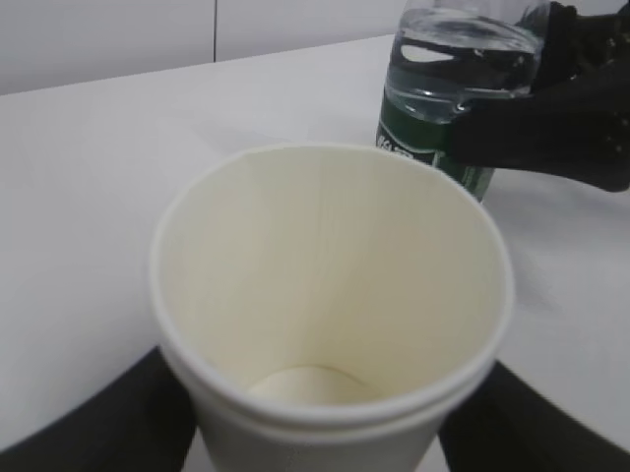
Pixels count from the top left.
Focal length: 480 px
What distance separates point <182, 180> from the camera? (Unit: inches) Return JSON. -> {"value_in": 10.7}
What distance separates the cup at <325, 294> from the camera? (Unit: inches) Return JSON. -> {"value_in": 5.6}
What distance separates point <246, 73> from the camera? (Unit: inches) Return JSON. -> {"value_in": 17.3}
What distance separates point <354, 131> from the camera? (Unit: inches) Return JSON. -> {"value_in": 14.4}
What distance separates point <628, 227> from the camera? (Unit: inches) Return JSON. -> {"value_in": 12.0}
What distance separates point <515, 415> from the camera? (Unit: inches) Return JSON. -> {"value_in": 3.2}
